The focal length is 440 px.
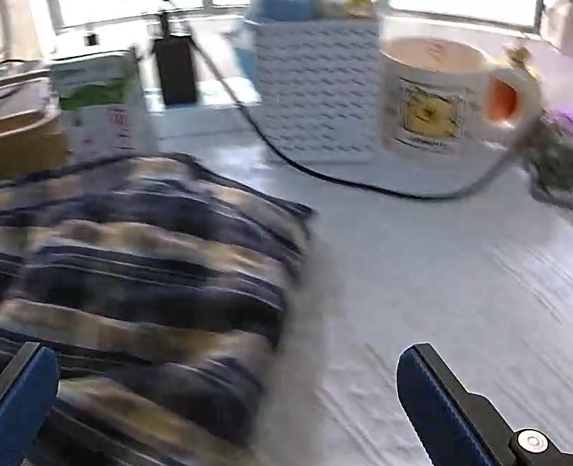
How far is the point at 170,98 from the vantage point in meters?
0.380

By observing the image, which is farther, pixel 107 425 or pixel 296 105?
pixel 296 105

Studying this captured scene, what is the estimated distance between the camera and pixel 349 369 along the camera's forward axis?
202 mm

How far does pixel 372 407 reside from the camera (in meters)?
0.186

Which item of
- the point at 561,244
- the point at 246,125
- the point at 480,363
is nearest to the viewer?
the point at 480,363

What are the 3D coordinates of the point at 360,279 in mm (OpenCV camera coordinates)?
(42, 26, 246)

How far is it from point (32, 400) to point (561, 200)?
0.343m

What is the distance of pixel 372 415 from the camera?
18.3 cm

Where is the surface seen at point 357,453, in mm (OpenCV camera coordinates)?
(33, 94, 170)

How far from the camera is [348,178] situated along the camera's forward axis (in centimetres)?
32.1

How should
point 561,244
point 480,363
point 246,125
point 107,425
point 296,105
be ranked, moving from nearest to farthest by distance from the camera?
point 107,425 < point 480,363 < point 561,244 < point 296,105 < point 246,125

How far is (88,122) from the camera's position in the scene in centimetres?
30.2

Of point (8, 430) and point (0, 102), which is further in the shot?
point (0, 102)

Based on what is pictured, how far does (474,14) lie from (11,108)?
6.872 ft

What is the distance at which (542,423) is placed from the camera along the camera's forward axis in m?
0.167

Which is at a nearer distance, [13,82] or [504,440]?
[504,440]

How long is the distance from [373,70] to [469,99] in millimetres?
79

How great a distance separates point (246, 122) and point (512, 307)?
0.877 feet

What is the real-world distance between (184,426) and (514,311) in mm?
182

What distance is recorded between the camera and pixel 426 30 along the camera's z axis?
5.521 feet

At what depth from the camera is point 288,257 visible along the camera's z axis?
0.747 ft

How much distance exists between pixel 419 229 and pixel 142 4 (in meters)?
1.989

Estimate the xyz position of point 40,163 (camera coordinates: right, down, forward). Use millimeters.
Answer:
(-211, -61, 333)
